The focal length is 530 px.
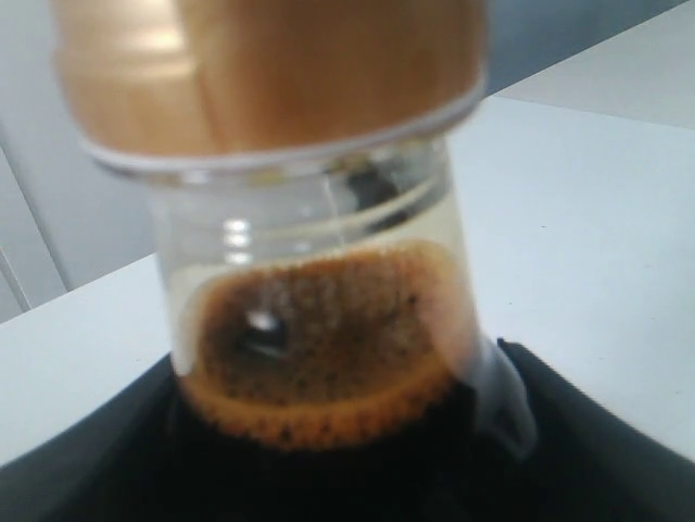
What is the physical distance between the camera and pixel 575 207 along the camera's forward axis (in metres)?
0.466

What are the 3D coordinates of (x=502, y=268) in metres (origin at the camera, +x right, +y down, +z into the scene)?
(0.117, 0.023, 0.402)

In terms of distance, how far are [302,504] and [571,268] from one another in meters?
0.371

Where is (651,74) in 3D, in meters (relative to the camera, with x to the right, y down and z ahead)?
(0.431, -0.229, 0.763)

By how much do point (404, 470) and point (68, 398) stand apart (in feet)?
1.063

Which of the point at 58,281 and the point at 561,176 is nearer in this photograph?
the point at 561,176

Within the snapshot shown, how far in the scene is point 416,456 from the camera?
0.074m

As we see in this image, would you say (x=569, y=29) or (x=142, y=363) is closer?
(x=142, y=363)

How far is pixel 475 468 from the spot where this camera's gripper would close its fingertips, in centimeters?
5.1

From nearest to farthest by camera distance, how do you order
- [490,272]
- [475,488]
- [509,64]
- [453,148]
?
1. [475,488]
2. [490,272]
3. [453,148]
4. [509,64]

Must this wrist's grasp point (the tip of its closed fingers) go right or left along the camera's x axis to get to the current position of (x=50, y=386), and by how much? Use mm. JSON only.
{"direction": "left", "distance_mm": 189}

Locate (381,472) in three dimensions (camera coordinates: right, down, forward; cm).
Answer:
(0.5, 3.1, 7.1)

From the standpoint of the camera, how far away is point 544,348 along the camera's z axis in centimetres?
32.7

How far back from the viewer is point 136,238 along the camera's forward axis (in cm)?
92.8

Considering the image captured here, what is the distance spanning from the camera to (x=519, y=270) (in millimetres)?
399

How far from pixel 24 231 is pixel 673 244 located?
830 millimetres

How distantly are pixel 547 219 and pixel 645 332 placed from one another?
0.146 meters

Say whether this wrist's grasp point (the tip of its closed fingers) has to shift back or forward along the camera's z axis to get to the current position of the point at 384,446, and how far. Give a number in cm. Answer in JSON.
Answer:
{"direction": "back", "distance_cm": 4.3}

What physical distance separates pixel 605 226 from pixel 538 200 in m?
0.066

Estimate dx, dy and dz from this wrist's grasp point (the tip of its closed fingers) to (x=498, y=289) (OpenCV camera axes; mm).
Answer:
(107, 6, 262)

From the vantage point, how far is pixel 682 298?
34.9cm

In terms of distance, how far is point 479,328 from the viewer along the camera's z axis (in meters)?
0.347

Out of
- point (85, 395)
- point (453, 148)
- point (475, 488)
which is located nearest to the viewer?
point (475, 488)

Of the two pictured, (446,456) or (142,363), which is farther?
(142,363)

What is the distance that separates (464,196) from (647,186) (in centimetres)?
15.9

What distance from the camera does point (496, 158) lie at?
0.572m

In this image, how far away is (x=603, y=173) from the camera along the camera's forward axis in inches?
20.24
